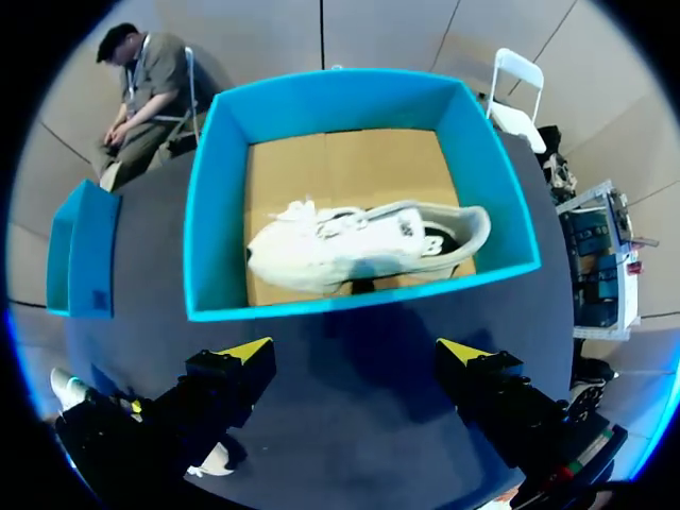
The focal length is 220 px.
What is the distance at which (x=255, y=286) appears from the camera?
301 millimetres

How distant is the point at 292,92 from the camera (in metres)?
0.243

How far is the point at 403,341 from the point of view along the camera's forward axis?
1.001 feet

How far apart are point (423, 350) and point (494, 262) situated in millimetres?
165

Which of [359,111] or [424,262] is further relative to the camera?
[359,111]

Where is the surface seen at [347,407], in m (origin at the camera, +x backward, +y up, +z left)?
(-0.283, -0.218, 0.011)

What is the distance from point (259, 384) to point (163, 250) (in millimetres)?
392

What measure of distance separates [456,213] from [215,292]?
11.40 inches

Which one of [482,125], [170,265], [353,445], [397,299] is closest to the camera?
[397,299]

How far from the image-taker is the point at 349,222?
23.1cm

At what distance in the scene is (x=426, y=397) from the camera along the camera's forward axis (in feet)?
0.956

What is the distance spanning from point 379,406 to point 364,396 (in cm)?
3.0

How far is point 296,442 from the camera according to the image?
266mm

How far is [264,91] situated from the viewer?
0.746 feet

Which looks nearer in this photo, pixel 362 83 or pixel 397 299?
pixel 397 299

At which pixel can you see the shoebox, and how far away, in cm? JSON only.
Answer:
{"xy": [352, 302], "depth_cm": 17.4}

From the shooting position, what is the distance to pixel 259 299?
29.9 cm

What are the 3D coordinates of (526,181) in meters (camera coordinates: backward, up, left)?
(-0.376, 0.183, -0.391)
